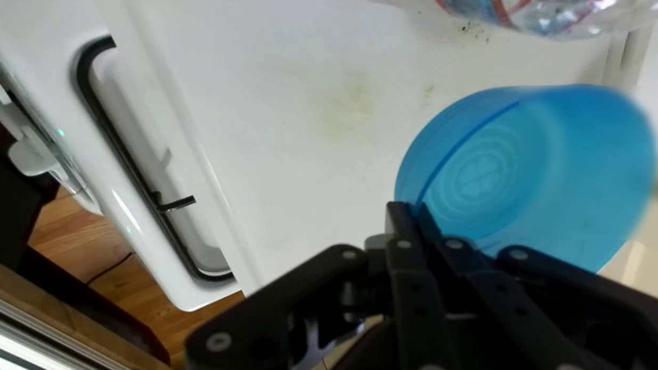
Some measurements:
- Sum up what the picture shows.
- A close-up of a black gripper at a blue plastic cup above a stained white surface, with a clear bottle partly in view.
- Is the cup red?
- No, it's blue.
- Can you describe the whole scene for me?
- A black gripper is at a translucent blue plastic cup tilted over a white surface with a few yellowish stains. Part of a clear plastic bottle shows at the top right. On the left there's a white panel with a long black bar, and wood flooring is visible below it.
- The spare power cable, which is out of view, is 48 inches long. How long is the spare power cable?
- The spare power cable is 48 inches long.
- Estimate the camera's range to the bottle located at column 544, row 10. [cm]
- It's 12.6 centimeters away.
